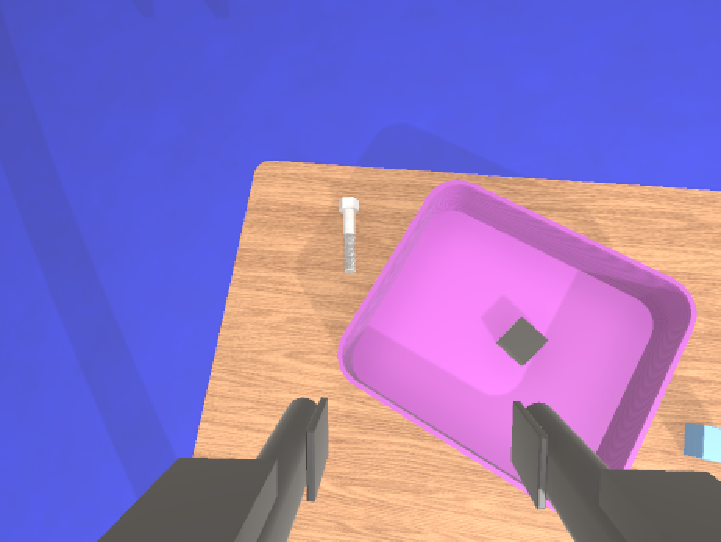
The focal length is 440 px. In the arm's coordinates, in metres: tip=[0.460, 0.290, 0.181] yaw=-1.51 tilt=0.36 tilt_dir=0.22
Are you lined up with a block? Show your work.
Block: pixel (522, 341)
Going straight down, the gripper lands at: (417, 410)
Error right in the picture ~ 0.094 m
Error up in the picture ~ 0.061 m
Picture right, in the arm's axes = (cos(yaw), sin(yaw)) = (cos(-1.51), sin(-1.51)) = (0.061, -0.998)
Picture up, in the arm's axes = (-sin(yaw), cos(yaw)) = (0.998, 0.061)
Move = error right * picture right + error up * picture up = 0.094 * (0.061, -0.998) + 0.061 * (0.998, 0.061) = (0.067, -0.090) m
Target = tip + move = (0.460, 0.290) + (0.067, -0.090) = (0.527, 0.200) m
Distance to move = sqrt(0.067**2 + (-0.090)**2) = 0.112 m
Lined up (within 0.02 m)? 0.112 >= 0.02, so no
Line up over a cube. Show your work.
Cube: pixel (712, 444)
Going straight down, the gripper lands at: (417, 410)
Error right in the picture ~ 0.233 m
Error up in the picture ~ -0.021 m
Picture right, in the arm's axes = (cos(yaw), sin(yaw)) = (cos(-1.51), sin(-1.51)) = (0.061, -0.998)
Picture up, in the arm's axes = (-sin(yaw), cos(yaw)) = (0.998, 0.061)
Move = error right * picture right + error up * picture up = 0.233 * (0.061, -0.998) + (-0.021) * (0.998, 0.061) = (-0.007, -0.234) m
Target = tip + move = (0.460, 0.290) + (-0.007, -0.234) = (0.453, 0.056) m
Distance to move = sqrt((-0.007)**2 + (-0.234)**2) = 0.234 m
Lined up before moving (within 0.02 m)? 0.234 >= 0.02, so no
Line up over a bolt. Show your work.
Bolt: pixel (348, 231)
Going straight down, the gripper lands at: (417, 410)
Error right in the picture ~ -0.067 m
Error up in the picture ~ 0.170 m
Picture right, in the arm's axes = (cos(yaw), sin(yaw)) = (cos(-1.51), sin(-1.51)) = (0.061, -0.998)
Picture up, in the arm's axes = (-sin(yaw), cos(yaw)) = (0.998, 0.061)
Move = error right * picture right + error up * picture up = -0.067 * (0.061, -0.998) + 0.170 * (0.998, 0.061) = (0.166, 0.077) m
Target = tip + move = (0.460, 0.290) + (0.166, 0.077) = (0.626, 0.367) m
Distance to move = sqrt(0.166**2 + 0.077**2) = 0.183 m
Lined up before moving (within 0.02 m)? 0.183 >= 0.02, so no
